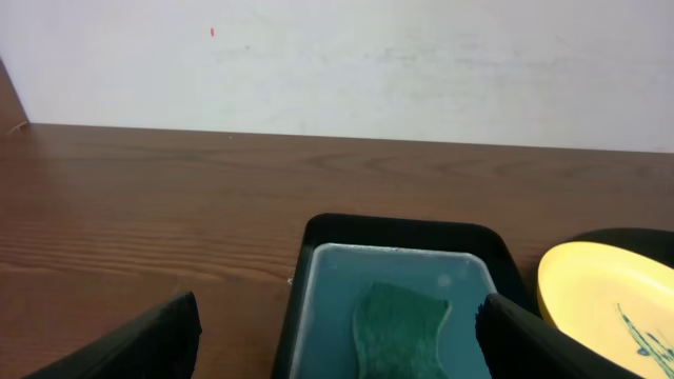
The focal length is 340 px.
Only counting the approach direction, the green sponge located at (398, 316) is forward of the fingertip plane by 0.117 meters.
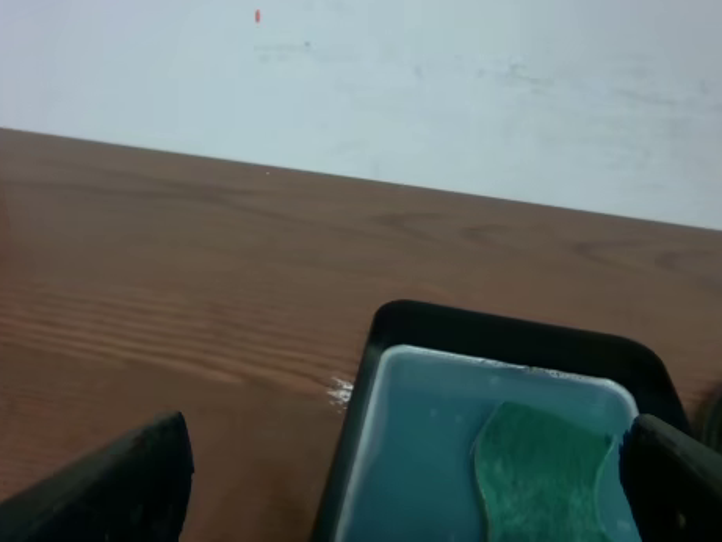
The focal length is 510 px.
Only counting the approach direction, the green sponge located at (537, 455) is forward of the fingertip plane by 0.120 meters.
